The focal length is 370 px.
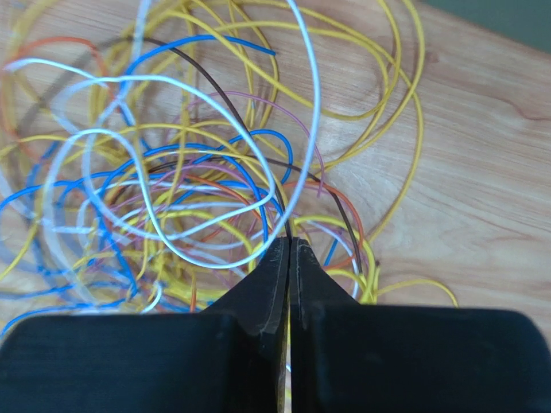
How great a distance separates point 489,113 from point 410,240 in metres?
0.08

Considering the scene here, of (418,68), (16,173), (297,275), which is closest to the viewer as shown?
(297,275)

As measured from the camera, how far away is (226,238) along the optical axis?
0.667ft

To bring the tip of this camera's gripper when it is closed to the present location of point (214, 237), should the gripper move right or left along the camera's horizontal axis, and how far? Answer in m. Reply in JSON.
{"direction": "left", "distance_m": 0.038}

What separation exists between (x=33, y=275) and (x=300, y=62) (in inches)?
7.58

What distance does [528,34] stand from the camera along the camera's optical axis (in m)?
0.15

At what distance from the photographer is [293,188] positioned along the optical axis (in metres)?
0.20

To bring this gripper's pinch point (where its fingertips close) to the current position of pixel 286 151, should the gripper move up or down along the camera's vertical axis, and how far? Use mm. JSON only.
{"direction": "up", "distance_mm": 45}

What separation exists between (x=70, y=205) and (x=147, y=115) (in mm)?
67

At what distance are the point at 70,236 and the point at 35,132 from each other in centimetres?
5.8

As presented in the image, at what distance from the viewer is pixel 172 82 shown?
17.0cm

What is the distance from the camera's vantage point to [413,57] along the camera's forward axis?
0.572ft

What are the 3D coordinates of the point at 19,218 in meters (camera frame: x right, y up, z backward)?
(-0.141, -0.007, -0.208)

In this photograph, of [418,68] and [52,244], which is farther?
[52,244]

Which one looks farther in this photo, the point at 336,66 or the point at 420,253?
the point at 420,253

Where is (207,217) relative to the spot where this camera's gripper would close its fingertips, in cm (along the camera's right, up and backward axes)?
(-4.0, 1.1, -4.7)

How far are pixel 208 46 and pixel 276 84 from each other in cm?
3.7

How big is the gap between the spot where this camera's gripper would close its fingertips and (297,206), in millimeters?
53

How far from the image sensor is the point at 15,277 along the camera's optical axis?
220 millimetres

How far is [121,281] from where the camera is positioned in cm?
21.5

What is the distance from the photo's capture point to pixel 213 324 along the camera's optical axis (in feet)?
0.11

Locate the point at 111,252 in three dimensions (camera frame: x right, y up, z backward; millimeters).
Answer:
(-91, -26, -209)

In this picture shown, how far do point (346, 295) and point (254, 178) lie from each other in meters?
0.11

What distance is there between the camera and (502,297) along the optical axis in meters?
0.21

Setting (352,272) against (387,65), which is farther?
(352,272)

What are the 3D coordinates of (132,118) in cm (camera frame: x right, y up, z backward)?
(-7.0, 4.3, -18.4)

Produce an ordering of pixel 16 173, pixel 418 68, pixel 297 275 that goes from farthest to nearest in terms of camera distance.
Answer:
pixel 16 173 → pixel 418 68 → pixel 297 275
